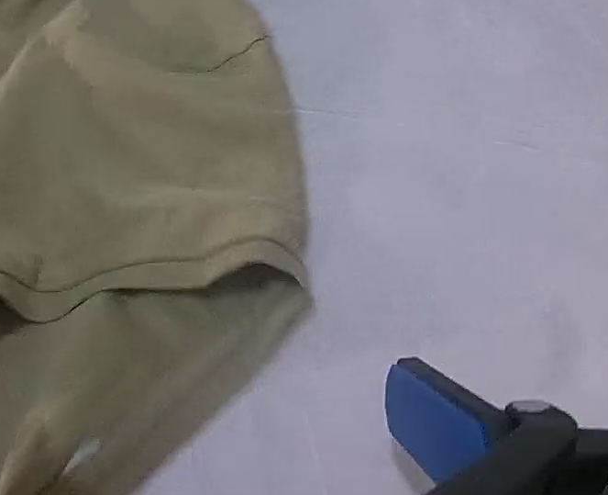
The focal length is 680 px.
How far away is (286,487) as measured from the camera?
189 millimetres

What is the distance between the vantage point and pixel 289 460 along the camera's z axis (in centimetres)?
19.4

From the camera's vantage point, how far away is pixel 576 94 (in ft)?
0.92

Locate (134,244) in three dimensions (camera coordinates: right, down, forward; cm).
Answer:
(-5.8, -0.1, 22.7)

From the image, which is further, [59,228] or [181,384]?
[59,228]

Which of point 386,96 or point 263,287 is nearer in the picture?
point 263,287

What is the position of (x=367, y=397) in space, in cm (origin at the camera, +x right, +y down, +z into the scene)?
(2.0, 4.6, 20.6)

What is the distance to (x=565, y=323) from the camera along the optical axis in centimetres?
21.6

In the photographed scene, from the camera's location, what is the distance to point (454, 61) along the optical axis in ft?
0.98

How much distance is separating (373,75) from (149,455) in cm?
18.8

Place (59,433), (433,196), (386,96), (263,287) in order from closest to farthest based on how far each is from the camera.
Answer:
(59,433) → (263,287) → (433,196) → (386,96)

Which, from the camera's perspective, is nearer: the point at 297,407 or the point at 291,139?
the point at 297,407

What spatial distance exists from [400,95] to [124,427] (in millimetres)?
178

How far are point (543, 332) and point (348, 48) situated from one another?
0.16m

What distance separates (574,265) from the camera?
229 millimetres

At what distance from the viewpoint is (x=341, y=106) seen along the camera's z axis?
0.28m

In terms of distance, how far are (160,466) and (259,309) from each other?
0.06 meters

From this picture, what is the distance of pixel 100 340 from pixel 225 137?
92mm

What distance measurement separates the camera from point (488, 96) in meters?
0.28

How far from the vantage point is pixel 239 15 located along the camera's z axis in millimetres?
305

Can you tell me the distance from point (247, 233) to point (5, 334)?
0.09 meters

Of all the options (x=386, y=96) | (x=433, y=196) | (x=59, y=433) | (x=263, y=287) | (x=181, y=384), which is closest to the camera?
(x=59, y=433)

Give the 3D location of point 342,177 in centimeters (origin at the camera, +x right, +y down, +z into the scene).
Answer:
(1.5, -2.6, 26.0)
